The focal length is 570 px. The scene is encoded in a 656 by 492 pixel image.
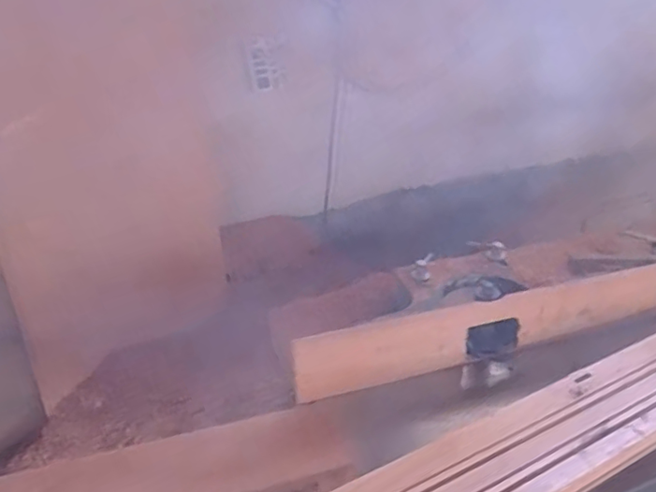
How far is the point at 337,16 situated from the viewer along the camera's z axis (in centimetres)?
172.4

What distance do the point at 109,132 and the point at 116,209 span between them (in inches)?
9.05

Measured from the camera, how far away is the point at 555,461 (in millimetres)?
790

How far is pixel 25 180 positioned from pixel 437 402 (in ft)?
4.13

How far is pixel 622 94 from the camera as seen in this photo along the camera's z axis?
7.203 feet

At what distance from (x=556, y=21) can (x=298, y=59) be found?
98.0 cm

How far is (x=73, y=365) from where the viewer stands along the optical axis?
1.84 meters

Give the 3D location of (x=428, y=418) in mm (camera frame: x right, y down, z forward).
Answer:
(172, 296, 967)

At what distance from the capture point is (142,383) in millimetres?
1647

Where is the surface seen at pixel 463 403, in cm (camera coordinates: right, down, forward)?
(24.0, 27.8, 99.3)

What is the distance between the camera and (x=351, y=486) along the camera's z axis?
78.0cm

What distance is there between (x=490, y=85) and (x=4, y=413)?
1.96 metres

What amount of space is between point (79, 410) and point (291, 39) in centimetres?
123.6

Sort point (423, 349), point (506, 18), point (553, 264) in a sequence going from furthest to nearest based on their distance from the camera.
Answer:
1. point (506, 18)
2. point (553, 264)
3. point (423, 349)

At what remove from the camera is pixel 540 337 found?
1.10 meters

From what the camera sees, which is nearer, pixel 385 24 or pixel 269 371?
pixel 269 371

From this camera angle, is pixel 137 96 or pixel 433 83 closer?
pixel 137 96

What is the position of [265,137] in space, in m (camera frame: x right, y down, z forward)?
(-0.199, -0.350, 1.842)

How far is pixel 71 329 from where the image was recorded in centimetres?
183.1

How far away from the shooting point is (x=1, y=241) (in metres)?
1.68

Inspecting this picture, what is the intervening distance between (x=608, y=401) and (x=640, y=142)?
5.931ft

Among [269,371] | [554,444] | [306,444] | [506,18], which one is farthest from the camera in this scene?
[506,18]

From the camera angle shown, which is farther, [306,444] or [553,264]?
[553,264]
